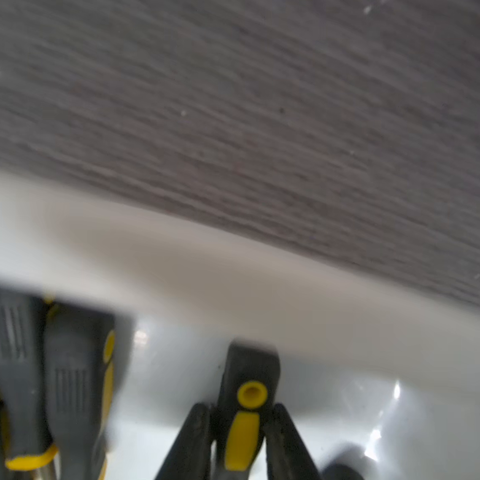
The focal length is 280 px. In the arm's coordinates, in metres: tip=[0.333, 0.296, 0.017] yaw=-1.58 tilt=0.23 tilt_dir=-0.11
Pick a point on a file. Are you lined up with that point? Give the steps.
File: at (250, 372)
Where the gripper would land: (245, 416)
Gap right in the image ≈ 0.002 m
Gap up in the image ≈ 0.023 m
Image right, in the arm's axes = (cos(yaw), sin(yaw)) = (cos(-1.58), sin(-1.58)) = (-0.009, -1.000)
Image up, in the arm's axes = (-sin(yaw), cos(yaw)) = (1.000, -0.009)
Move = gap right · image right + gap up · image up = 0.002 · (-0.009, -1.000) + 0.023 · (1.000, -0.009) = (0.023, -0.002) m
Target = tip + move = (0.333, 0.296) + (0.023, -0.002) = (0.356, 0.294) m
Distance to move = √(0.023² + (-0.002)²) = 0.023 m
Lined up (within 0.02 m)? 0.023 ≥ 0.02, so no
